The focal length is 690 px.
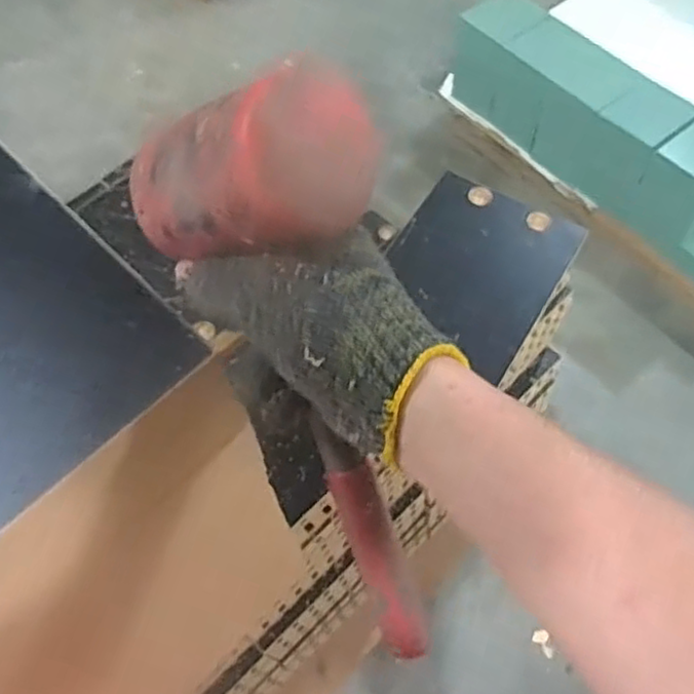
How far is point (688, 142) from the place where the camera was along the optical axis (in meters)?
1.46

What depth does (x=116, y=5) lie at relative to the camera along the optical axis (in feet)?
7.30

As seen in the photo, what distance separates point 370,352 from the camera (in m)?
0.26

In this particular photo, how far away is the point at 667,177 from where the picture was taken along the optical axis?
1.51 m

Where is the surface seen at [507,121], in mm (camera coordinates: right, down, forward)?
(415, -582, 1778)

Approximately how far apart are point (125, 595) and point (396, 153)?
173.6 centimetres

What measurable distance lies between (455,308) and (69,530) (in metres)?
0.68

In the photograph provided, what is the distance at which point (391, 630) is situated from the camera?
0.35 m

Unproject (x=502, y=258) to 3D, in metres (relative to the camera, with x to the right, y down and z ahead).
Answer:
(0.221, -0.126, 0.979)

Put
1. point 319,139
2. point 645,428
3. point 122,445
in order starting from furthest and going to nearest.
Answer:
point 645,428
point 122,445
point 319,139

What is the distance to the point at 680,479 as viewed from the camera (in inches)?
60.21

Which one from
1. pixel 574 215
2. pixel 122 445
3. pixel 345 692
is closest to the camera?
pixel 122 445

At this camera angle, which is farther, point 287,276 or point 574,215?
point 574,215

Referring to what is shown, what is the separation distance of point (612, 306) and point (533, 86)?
1.927 ft

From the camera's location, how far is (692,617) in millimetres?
216

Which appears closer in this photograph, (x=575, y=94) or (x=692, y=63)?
(x=575, y=94)

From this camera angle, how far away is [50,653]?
1.333 ft

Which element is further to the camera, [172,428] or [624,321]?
[624,321]

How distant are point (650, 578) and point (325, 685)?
3.940 feet

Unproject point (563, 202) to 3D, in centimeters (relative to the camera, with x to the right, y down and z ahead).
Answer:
(54.9, -36.6, 175.0)

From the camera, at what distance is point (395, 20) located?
2.56 meters

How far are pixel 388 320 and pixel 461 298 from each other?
69.6cm

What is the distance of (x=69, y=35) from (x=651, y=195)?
72.34 inches
